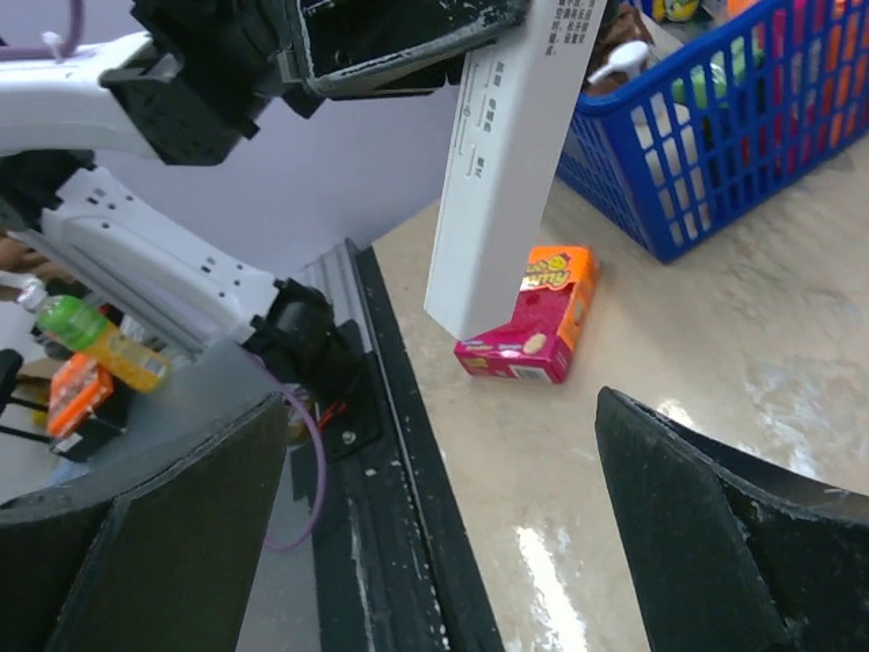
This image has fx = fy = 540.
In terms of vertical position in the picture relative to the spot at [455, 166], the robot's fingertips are further down.
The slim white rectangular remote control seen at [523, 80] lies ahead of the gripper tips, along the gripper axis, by 62 mm.
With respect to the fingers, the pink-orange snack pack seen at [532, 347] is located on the right.
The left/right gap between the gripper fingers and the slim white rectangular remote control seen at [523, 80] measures 22 mm right.
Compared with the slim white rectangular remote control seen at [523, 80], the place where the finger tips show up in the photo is lower.
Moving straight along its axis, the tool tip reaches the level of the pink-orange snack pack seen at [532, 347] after 215 mm.
